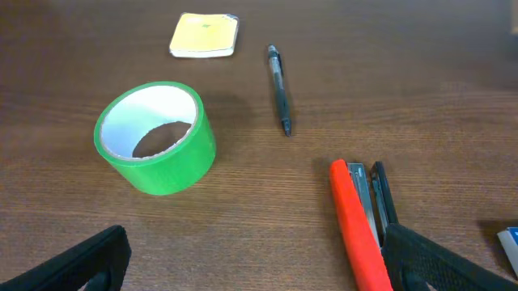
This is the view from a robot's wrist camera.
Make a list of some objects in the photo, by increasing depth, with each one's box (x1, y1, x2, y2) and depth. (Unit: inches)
green tape roll: [94, 82, 216, 195], 9.4 in
dark pen: [268, 44, 291, 137], 12.3 in
yellow sticky note pad: [169, 13, 239, 57], 13.6 in

